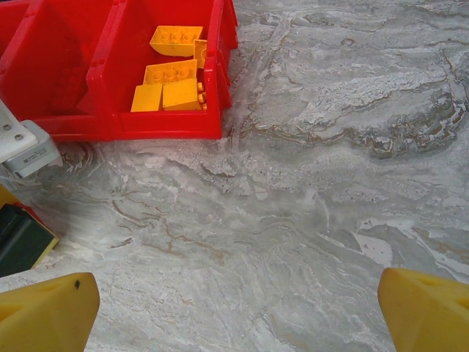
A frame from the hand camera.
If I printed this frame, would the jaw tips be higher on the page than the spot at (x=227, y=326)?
Yes.

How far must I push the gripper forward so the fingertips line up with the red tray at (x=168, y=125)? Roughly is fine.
About 21 cm.

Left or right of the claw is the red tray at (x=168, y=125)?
Left.

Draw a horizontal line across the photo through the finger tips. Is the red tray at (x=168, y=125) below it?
No.

